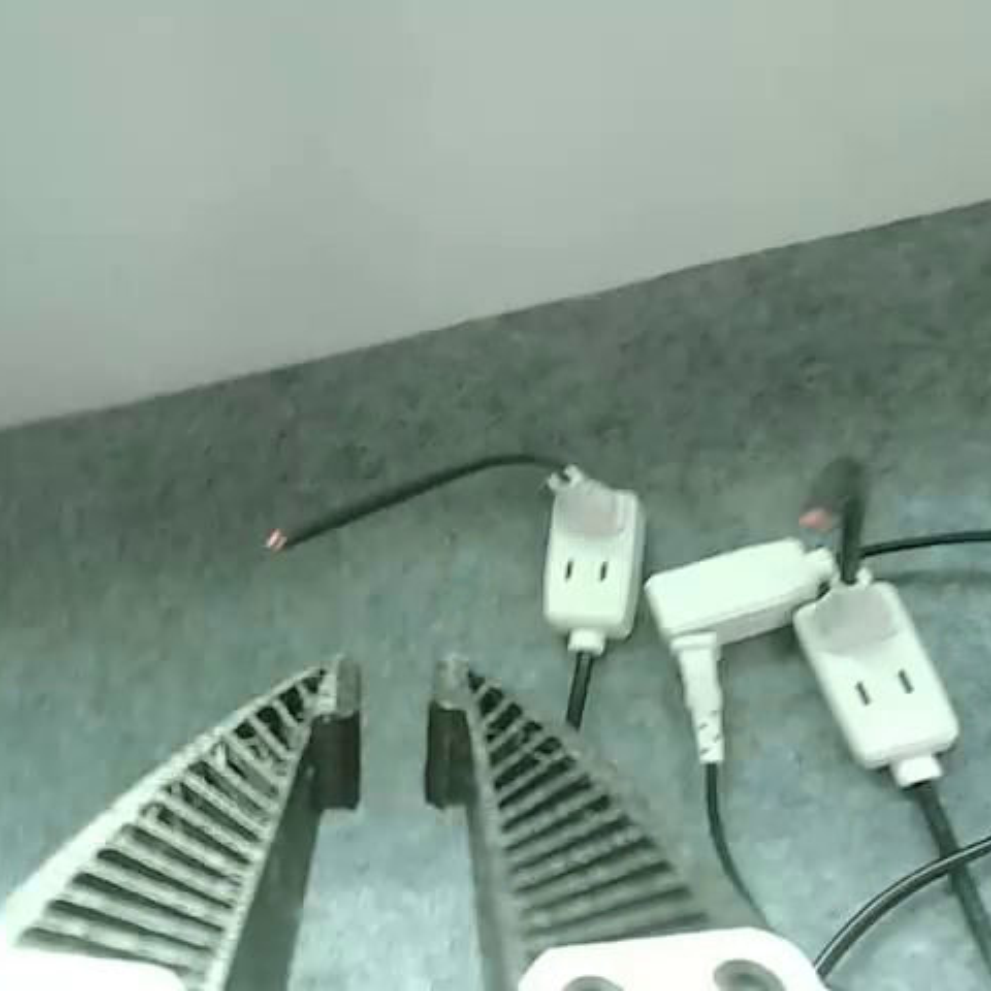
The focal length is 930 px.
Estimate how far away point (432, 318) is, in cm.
40.2
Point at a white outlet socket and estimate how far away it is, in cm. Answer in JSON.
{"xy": [591, 562], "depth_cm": 31.4}
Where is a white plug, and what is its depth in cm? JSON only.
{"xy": [731, 591], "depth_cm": 28.5}
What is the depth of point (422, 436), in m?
0.384
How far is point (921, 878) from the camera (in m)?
0.252
